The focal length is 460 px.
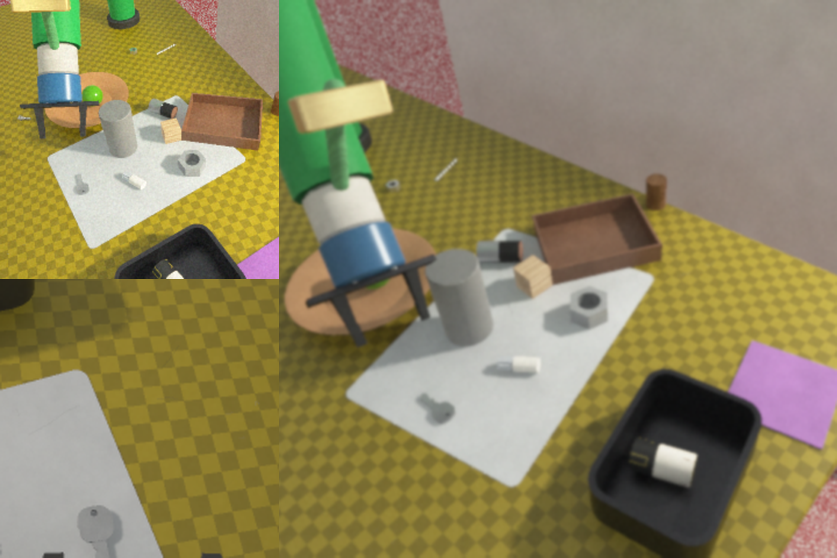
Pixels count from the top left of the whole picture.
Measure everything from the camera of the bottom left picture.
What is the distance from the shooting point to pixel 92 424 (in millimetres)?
291

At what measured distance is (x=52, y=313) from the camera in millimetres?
321

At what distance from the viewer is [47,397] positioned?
0.963 feet

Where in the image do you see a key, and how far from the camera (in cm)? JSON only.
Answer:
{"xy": [97, 535], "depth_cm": 25.9}

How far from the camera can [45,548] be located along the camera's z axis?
0.837ft

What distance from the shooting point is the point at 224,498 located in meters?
0.287
